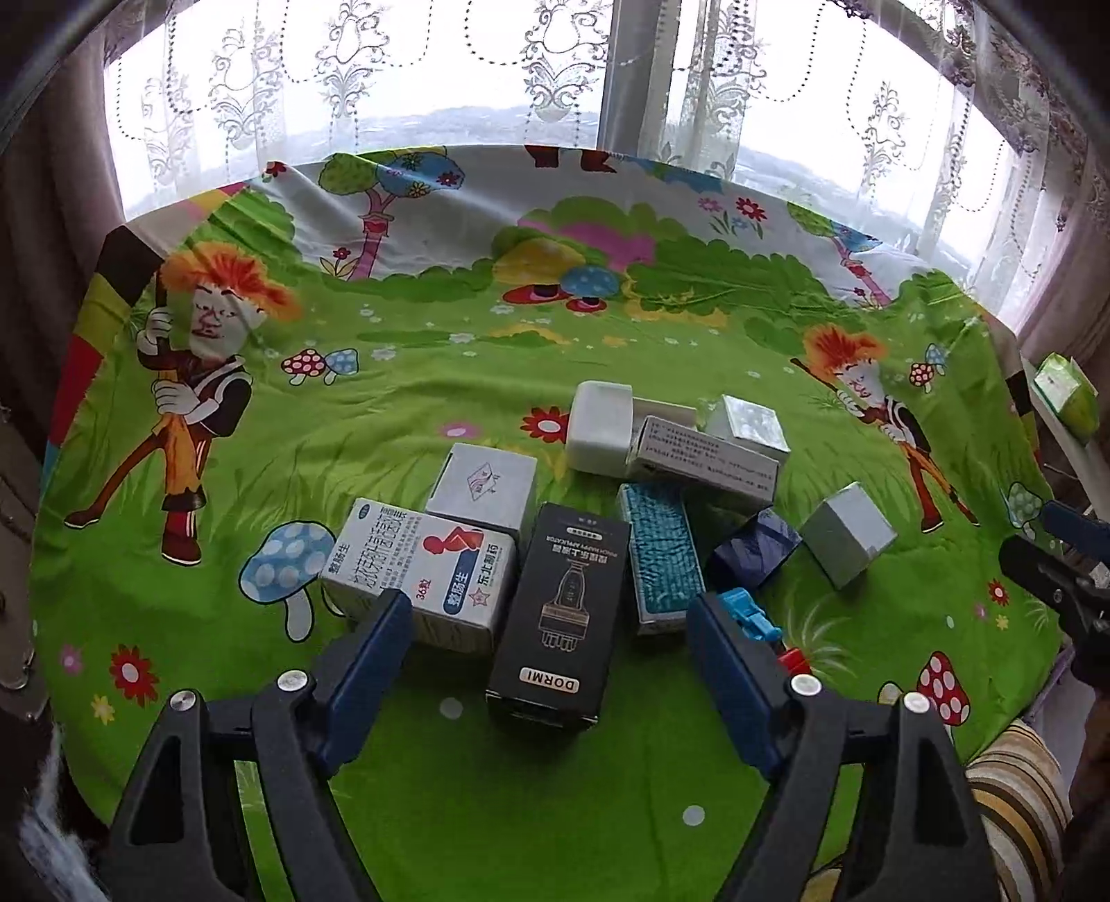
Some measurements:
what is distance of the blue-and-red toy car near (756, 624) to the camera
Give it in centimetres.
I'd say 15.6 cm.
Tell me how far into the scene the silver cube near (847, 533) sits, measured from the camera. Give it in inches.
Around 7.3 in.
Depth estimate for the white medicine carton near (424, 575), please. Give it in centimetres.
I'd say 14.7 cm.
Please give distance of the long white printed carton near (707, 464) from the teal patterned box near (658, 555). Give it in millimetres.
About 49 mm.
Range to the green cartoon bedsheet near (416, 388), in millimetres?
276 mm, roughly.
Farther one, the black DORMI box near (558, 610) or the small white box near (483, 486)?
I think the small white box.
